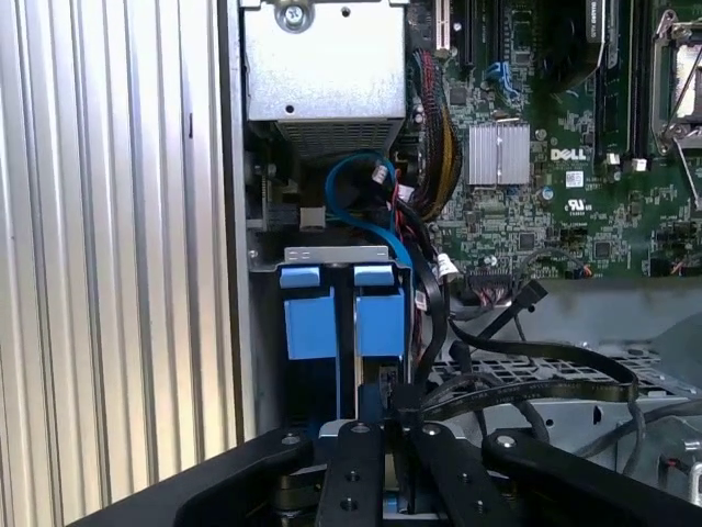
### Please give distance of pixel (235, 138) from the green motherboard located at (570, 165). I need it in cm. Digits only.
25.5

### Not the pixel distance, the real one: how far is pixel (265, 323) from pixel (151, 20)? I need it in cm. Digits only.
26.5

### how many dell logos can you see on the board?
just one

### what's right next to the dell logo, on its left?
a silver finned heatsink

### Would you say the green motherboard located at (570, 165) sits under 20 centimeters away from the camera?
nope

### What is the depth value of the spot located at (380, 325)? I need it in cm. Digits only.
18.5

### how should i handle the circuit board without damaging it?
hold it by its edges and ground yourself first so static doesn't harm the parts.

